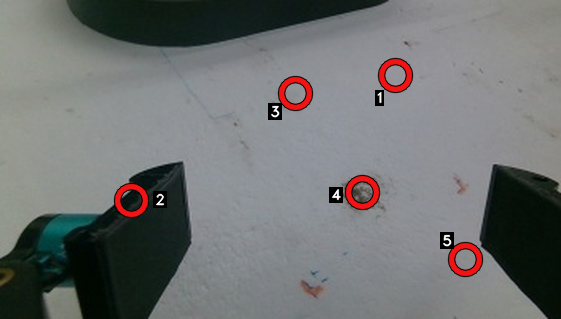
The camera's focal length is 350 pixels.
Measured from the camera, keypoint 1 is 0.24 metres away.
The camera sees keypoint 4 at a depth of 0.17 metres.
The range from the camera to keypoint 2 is 0.08 metres.
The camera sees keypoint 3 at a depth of 0.21 metres.
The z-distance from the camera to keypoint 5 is 0.15 metres.
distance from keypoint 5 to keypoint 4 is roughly 0.06 metres
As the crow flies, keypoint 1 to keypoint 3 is 0.08 metres.
